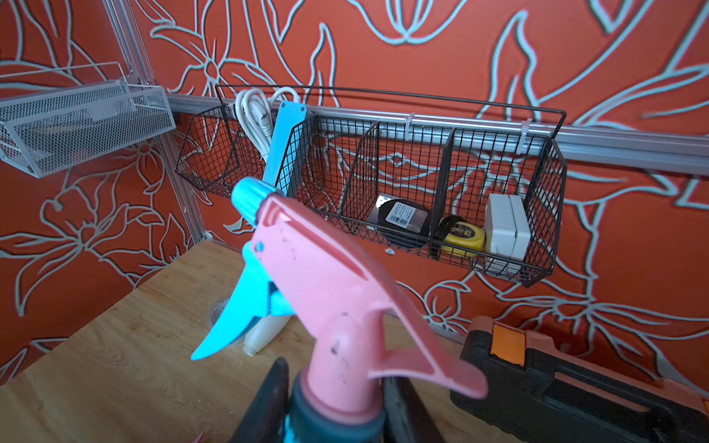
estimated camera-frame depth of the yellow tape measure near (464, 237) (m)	0.354
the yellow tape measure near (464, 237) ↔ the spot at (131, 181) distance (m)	0.777
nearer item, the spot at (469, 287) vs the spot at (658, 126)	spot at (658, 126)
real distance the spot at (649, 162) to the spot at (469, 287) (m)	0.302
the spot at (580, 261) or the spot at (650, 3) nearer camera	spot at (650, 3)
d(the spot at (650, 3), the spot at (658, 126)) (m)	0.119
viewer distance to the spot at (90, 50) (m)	0.526
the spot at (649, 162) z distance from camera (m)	0.319
